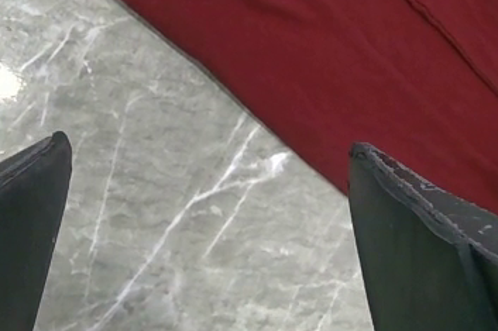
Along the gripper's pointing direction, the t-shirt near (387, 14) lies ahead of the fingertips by 24 centimeters.
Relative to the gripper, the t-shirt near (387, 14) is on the right.
